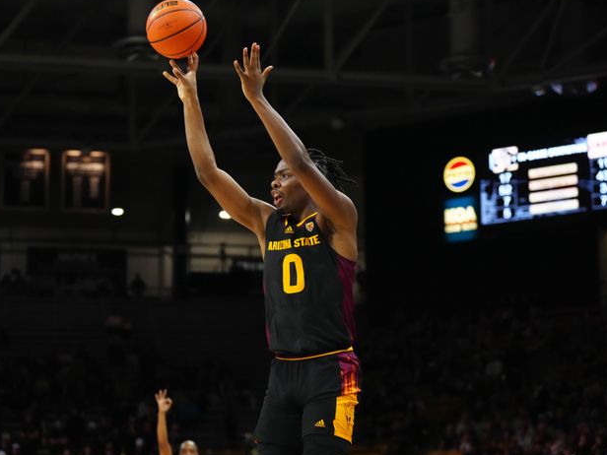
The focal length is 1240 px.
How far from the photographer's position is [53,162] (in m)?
39.3

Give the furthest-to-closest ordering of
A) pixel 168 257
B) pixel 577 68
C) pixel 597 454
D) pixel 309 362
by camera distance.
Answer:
pixel 168 257
pixel 577 68
pixel 597 454
pixel 309 362

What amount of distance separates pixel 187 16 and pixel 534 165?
62.8ft

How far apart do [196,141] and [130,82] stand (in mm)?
22661

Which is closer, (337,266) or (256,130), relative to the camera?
(337,266)

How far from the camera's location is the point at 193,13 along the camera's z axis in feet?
23.8

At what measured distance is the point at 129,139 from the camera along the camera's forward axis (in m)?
31.1

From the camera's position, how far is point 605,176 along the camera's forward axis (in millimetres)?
24458

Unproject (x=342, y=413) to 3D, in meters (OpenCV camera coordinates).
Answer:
(0.19, 0.89, 5.95)

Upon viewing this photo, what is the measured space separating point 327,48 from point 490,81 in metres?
4.02

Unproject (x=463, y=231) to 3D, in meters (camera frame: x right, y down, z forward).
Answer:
(3.79, 0.10, 29.36)

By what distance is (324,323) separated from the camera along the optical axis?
6.09 m

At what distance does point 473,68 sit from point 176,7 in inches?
672

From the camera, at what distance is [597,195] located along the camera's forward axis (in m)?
24.6

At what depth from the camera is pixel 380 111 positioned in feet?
98.8

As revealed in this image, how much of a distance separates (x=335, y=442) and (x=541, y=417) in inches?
804

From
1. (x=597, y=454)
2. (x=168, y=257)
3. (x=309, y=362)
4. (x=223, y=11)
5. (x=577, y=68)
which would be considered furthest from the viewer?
(x=168, y=257)

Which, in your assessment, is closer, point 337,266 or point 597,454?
point 337,266

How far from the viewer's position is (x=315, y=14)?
30883mm

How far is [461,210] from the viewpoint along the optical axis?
1161 inches

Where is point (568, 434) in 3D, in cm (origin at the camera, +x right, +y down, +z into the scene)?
(513, 402, 2406)

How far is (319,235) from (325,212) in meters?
0.20

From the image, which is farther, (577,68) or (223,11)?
(223,11)
